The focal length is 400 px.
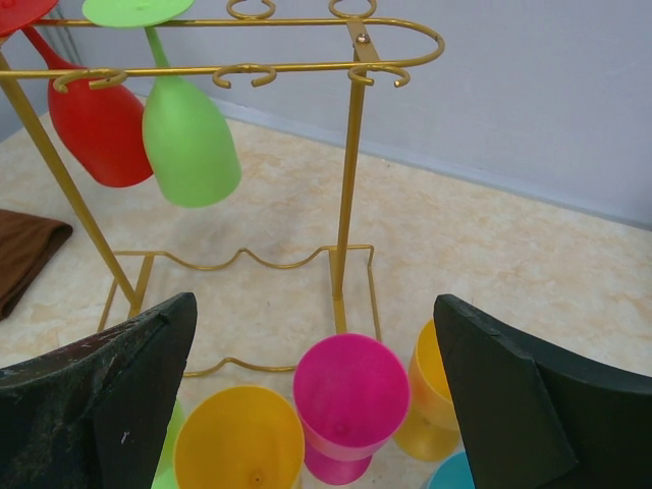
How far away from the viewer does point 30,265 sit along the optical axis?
1.696 ft

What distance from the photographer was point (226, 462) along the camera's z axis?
308 millimetres

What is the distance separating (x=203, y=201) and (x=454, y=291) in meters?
0.345

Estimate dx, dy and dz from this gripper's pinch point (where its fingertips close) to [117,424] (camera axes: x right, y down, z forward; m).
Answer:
(-0.045, 0.021, -0.057)

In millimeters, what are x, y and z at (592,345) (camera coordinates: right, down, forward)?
(332, 122, 492)

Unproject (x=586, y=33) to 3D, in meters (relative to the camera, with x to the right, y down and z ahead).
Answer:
(0.331, -0.273, 0.502)

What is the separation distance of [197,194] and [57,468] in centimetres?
31.8

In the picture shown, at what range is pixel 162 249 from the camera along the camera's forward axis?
55.8 cm

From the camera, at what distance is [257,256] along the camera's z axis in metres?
0.555

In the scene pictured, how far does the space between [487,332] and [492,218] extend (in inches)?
22.35

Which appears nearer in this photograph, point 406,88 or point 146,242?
point 146,242

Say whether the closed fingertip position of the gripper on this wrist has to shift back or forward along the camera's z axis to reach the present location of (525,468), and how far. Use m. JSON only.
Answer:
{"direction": "back", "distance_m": 0.064}

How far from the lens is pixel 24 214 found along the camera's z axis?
572 mm

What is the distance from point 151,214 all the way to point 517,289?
1.764 ft

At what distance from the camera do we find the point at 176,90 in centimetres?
32.0

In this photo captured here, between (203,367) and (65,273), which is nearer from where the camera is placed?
(203,367)

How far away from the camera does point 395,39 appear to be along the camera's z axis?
0.591 meters

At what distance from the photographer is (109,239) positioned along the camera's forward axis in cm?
56.5

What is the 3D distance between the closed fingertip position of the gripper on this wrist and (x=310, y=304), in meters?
0.368

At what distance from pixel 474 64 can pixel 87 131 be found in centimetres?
51.2

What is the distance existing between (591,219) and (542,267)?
15.2 cm

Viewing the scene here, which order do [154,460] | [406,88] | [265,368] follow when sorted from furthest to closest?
[406,88] > [265,368] > [154,460]

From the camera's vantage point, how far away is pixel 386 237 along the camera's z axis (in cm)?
58.9

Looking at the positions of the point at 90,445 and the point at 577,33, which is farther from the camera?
the point at 577,33

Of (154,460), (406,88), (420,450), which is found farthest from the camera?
(406,88)

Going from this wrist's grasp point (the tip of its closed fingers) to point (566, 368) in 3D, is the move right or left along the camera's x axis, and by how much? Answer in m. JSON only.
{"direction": "right", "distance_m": 0.052}

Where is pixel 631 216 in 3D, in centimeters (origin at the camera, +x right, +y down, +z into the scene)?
(50.4, -5.2, 65.2)
